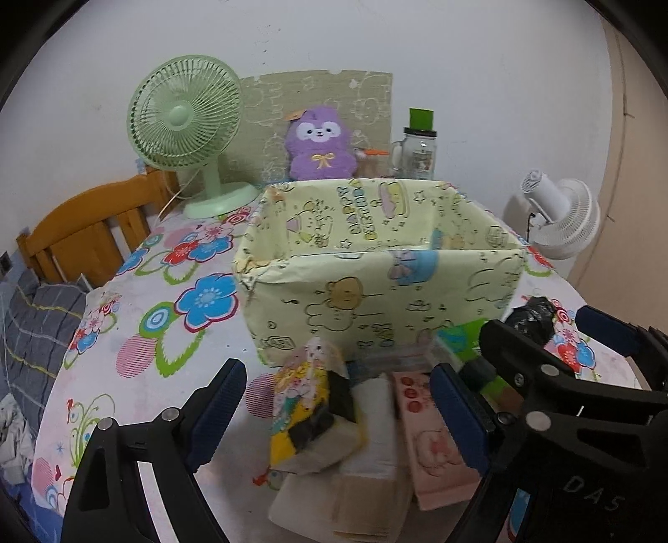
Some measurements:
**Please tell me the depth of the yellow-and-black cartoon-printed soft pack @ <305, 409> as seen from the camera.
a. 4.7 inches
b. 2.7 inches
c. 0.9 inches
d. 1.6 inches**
a

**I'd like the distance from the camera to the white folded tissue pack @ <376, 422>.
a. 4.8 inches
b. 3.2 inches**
a

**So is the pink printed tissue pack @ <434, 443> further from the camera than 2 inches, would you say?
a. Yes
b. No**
a

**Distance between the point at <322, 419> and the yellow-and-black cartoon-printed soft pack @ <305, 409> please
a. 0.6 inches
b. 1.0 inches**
a

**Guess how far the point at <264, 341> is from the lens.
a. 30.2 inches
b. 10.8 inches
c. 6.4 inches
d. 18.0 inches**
c

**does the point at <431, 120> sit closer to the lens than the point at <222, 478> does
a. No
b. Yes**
a

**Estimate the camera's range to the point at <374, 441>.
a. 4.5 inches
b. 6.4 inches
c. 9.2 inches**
a

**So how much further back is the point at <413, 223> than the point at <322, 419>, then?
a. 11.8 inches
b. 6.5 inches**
b

